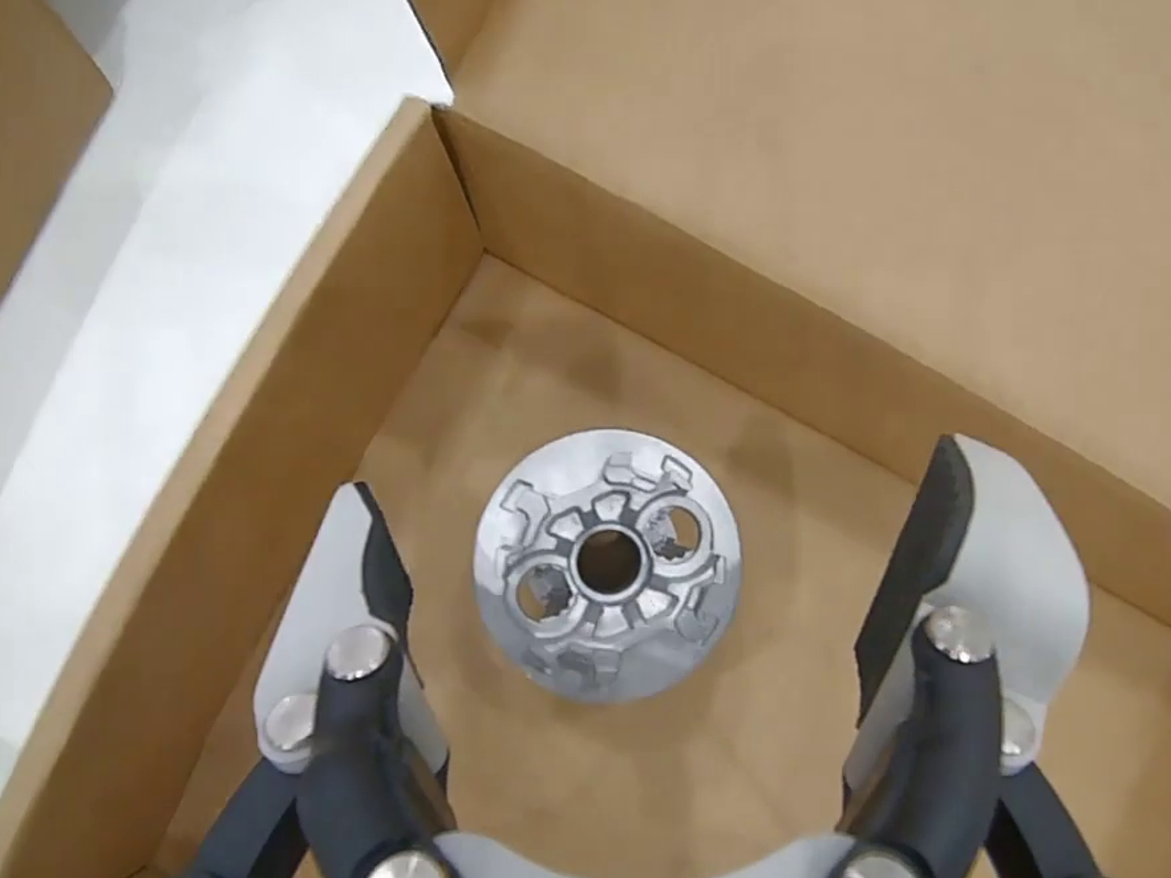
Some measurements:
Query: Looking at the picture, what's the actual width of the metal disc?
A: 10.5cm B: 5.7cm
Result: B
Query: Depth estimate for the metal disc, please.
A: 13.3cm B: 7.1cm C: 24.7cm
Result: A
